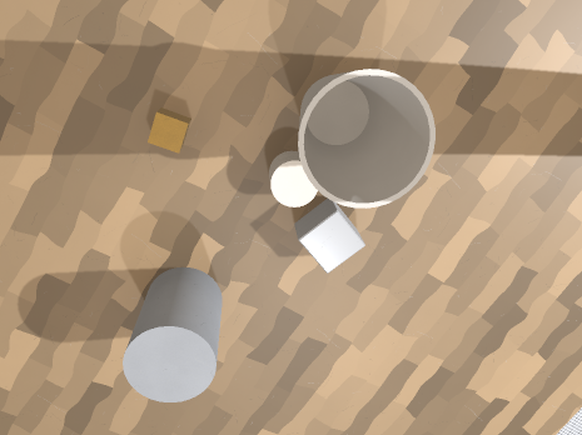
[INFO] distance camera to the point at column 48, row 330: 41.6 centimeters.
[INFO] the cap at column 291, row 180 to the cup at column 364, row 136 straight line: 6.1 centimeters.
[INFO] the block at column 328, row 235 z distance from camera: 37.0 centimeters.
